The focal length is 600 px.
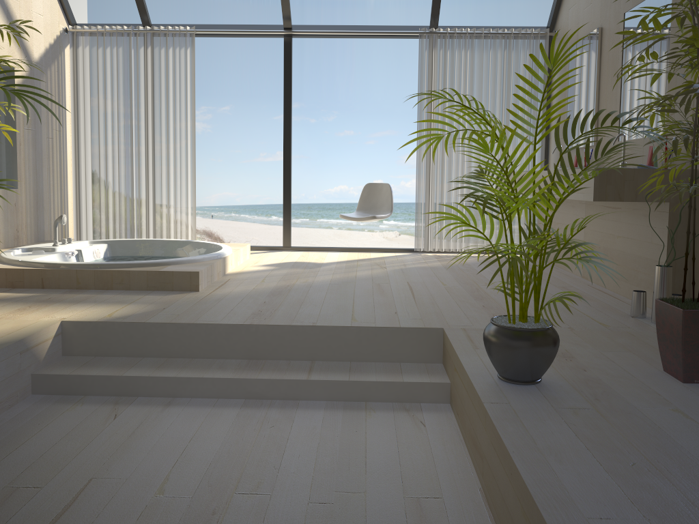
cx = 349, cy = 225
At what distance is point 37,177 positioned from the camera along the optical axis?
521cm

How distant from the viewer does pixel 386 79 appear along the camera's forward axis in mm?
15811

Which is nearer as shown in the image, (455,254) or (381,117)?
(455,254)

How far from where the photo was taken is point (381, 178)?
16.0 m

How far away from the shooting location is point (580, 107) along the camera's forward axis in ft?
15.8

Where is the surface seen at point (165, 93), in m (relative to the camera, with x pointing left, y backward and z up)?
(1.74, -5.71, 1.25)

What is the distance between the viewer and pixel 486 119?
2131mm

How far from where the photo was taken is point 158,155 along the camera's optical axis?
5747mm

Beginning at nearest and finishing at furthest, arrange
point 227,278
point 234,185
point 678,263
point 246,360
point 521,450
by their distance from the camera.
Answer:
1. point 521,450
2. point 246,360
3. point 678,263
4. point 227,278
5. point 234,185

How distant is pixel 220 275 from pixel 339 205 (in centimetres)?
1193

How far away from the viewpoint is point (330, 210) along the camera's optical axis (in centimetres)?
1613

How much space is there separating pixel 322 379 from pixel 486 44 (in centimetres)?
401

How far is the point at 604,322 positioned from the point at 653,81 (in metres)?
1.28

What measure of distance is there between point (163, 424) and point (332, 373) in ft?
2.45

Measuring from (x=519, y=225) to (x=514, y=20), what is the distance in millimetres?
14476

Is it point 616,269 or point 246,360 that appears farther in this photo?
point 616,269

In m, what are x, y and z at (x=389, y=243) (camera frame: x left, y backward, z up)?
(-1.07, -16.13, -0.48)

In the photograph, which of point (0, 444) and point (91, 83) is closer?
point (0, 444)

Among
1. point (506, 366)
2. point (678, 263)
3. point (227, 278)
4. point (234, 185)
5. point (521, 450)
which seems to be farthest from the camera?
point (234, 185)

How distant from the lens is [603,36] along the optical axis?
4.44 metres

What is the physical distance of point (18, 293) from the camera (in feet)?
11.7

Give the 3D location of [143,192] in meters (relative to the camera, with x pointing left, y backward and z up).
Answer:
(1.97, -5.77, 0.32)

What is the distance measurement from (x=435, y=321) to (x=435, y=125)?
3033 millimetres
